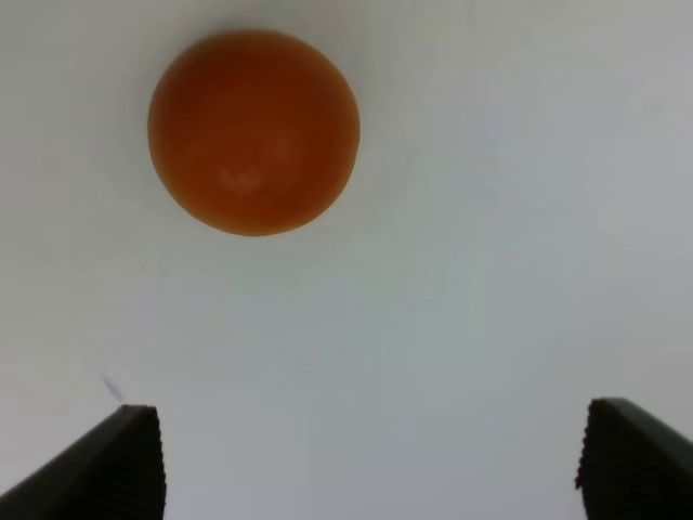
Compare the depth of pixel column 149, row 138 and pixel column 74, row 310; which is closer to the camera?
Pixel column 149, row 138, it seems.
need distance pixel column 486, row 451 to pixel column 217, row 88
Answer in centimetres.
Around 18.0 cm.
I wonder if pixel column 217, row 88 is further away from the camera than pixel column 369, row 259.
no
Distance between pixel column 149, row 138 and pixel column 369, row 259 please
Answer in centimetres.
Best guess: 8.8 cm.
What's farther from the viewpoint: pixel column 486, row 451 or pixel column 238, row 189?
Pixel column 486, row 451 is the more distant one.
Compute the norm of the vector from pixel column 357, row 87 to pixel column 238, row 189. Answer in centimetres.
Just about 6.3 cm.
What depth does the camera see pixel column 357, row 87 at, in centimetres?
Roughly 22.6 cm from the viewpoint.
